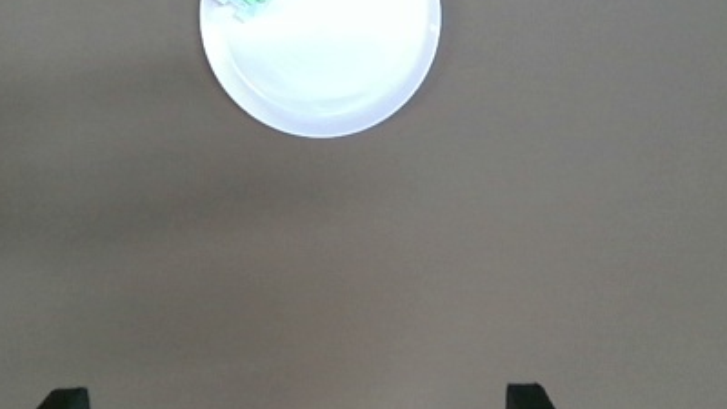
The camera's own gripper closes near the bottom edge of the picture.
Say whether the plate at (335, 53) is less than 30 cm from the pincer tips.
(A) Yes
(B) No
(B) No
